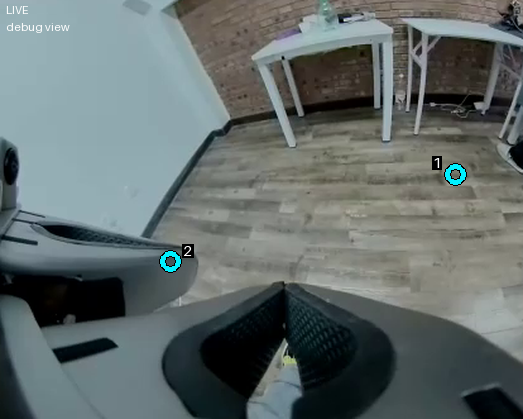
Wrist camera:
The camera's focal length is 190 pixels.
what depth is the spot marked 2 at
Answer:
Approx. 0.10 m
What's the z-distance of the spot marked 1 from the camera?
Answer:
Approx. 0.78 m
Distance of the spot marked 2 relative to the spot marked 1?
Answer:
Approx. 1.40 m
